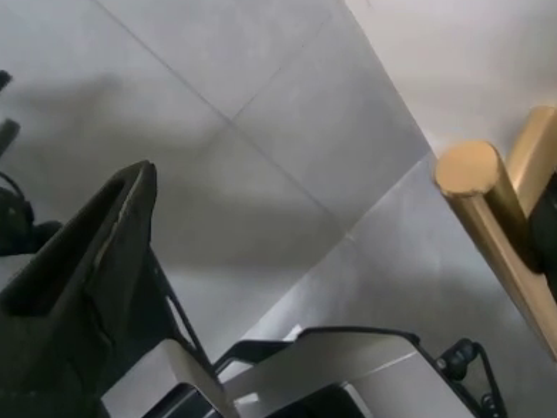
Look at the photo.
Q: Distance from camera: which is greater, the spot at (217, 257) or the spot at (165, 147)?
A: The spot at (217, 257)
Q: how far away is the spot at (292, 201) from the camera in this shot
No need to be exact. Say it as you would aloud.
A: Eighty-one centimetres
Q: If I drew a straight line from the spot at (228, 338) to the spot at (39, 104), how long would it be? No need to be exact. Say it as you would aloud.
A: Sixty-one centimetres
